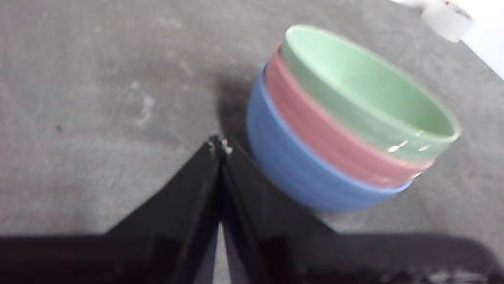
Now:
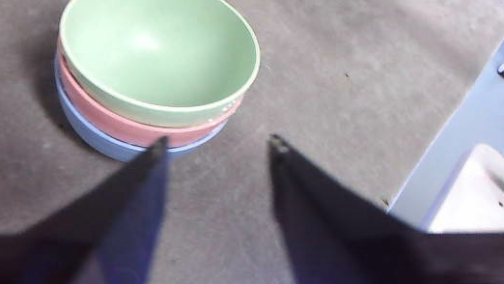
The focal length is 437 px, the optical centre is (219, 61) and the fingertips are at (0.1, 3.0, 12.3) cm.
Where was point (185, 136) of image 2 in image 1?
[371, 164]
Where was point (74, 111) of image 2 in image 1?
[271, 105]
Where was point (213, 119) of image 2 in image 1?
[406, 156]
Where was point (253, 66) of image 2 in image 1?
[453, 134]
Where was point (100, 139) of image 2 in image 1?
[281, 140]
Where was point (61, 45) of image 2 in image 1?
[281, 46]
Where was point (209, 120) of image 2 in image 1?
[400, 149]
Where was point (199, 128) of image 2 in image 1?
[388, 160]
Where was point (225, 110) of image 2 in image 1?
[421, 152]
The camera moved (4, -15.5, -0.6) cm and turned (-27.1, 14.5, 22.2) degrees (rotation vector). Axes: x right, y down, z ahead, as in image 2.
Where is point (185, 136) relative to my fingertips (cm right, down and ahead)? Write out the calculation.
Same point in image 1: (371, 164)
Lens distortion: small
With the camera's turn undone = (371, 164) rotated by (27.1, -14.5, -22.2) degrees = (244, -85)
Shift in y = -85 - 136 = -221 px
Pixels from centre = -85 - 61 = -146 px
Depth = (focal length * move down - pixels from centre * move ahead) / shift = (437 * (-15.5) - (-146) * (-0.6)) / (-221) = (-6773.5 - 87.6) / (-221) = -6861.1 / (-221) = 31.0 cm
Right of the camera = (x - centre x) * depth / focal length = (185 - 219) * 31.0 / 437 = -2.4 cm
Down from the camera = (y - centre y) * depth / focal length = (136 - 61) * 31.0 / 437 = 5.3 cm
From the fingertips = (right, down, depth) - fingertips = (-2.4, 5.3, 31.0) - (0.1, 3.0, 12.3) = (-2.5, 2.3, 18.7) cm
Would closing now pinch that exact spot? no
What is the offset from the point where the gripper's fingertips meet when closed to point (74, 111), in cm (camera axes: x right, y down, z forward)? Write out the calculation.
Same point in image 1: (271, 105)
Lens distortion: small
With the camera's turn undone = (271, 105) rotated by (27.1, -14.5, -22.2) degrees = (131, -108)
Shift in y = -108 - 111 = -219 px
Pixels from centre = -108 - 61 = -169 px
Depth = (focal length * move down - pixels from centre * move ahead) / shift = (437 * (-15.5) - (-169) * (-0.6)) / (-219) = (-6773.5 - 101.4) / (-219) = -6874.9 / (-219) = 31.4 cm
Right of the camera = (x - centre x) * depth / focal length = (74 - 219) * 31.4 / 437 = -10.4 cm
Down from the camera = (y - centre y) * depth / focal length = (111 - 61) * 31.4 / 437 = 3.6 cm
From the fingertips = (right, down, depth) - fingertips = (-10.4, 3.6, 31.4) - (0.1, 3.0, 12.3) = (-10.5, 0.6, 19.1) cm
Would closing now pinch that exact spot? no
